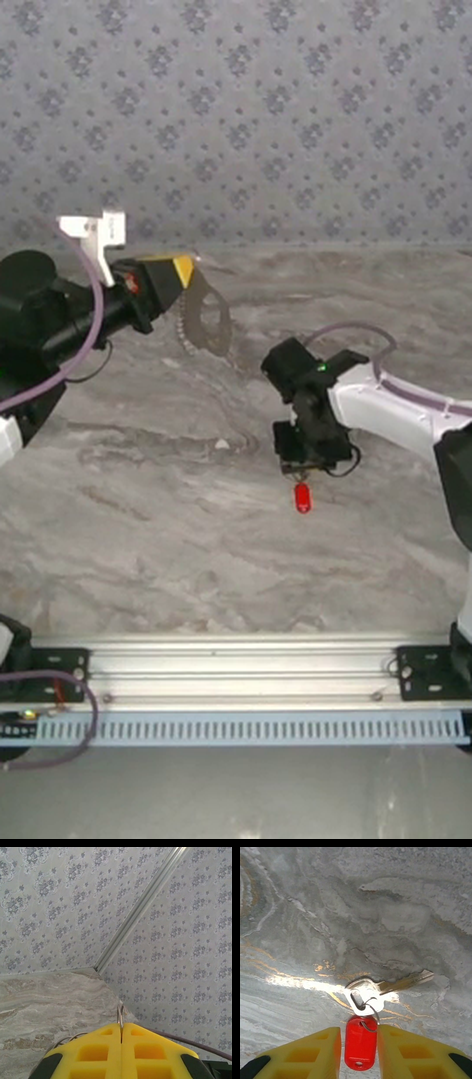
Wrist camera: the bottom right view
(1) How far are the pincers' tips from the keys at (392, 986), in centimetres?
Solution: ~3.6 centimetres
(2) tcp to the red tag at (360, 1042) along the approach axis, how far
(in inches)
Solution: ~0.8 inches
